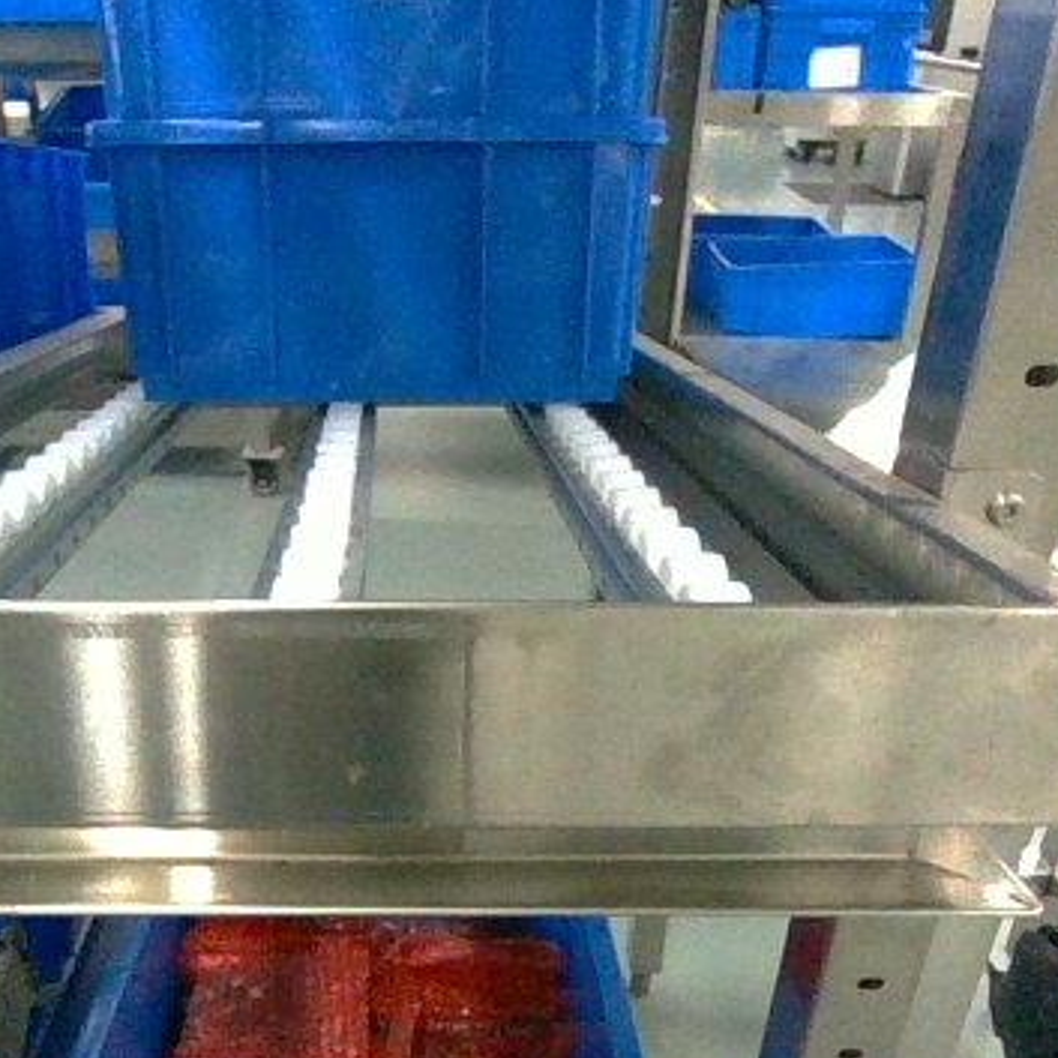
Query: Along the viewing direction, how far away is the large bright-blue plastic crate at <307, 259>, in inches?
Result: Approx. 30 inches
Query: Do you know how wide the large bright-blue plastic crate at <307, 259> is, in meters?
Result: Approx. 0.16 meters
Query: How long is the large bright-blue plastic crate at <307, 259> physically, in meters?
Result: Approx. 0.33 meters
